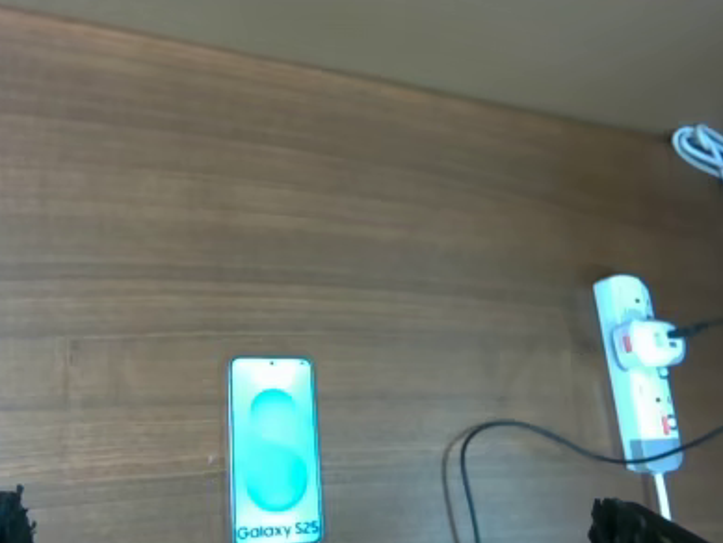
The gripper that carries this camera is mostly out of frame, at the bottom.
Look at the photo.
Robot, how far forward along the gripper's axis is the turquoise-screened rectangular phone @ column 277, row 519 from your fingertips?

27.2 centimeters

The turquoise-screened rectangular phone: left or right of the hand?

Left

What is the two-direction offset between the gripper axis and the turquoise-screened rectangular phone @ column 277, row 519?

3.4 centimeters to the left, 27.0 centimeters down

